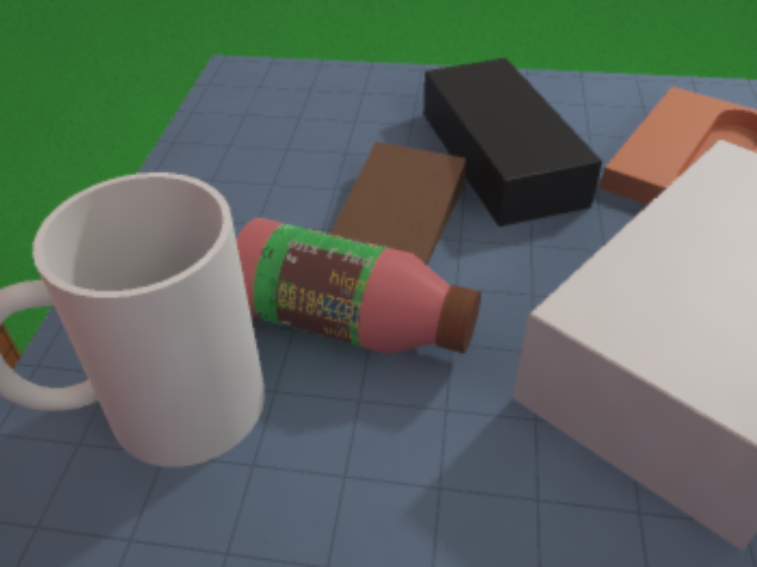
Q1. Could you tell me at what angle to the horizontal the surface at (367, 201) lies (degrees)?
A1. 12

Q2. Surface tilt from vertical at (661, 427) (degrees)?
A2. 0

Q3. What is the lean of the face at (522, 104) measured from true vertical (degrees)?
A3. 90

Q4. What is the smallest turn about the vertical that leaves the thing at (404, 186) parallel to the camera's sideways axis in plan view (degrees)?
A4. 70

